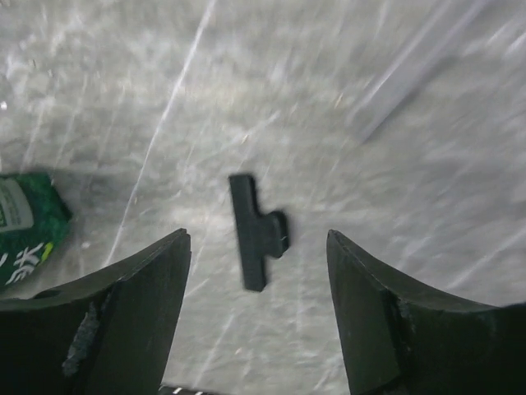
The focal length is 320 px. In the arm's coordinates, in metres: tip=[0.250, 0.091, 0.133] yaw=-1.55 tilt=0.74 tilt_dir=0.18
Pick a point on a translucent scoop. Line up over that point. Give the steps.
Translucent scoop: pixel (421, 53)
Going straight down, the gripper lands at: (283, 196)
Gap right in the picture ≈ 0.099 m
Gap up in the picture ≈ 0.108 m
Picture right, in the arm's axes = (cos(yaw), sin(yaw)) = (cos(-1.55), sin(-1.55)) = (0.021, -1.000)
Picture up, in the arm's axes = (-sin(yaw), cos(yaw)) = (1.000, 0.021)
Move = gap right * picture right + gap up * picture up = 0.099 * (0.021, -1.000) + 0.108 * (1.000, 0.021) = (0.110, -0.097) m
Goal = tip + move = (0.250, 0.091) + (0.110, -0.097) = (0.360, -0.006) m
Distance to move = sqrt(0.110^2 + (-0.097)^2) = 0.147 m
Lined up already (within 0.02 m)? 0.147 >= 0.02, so no
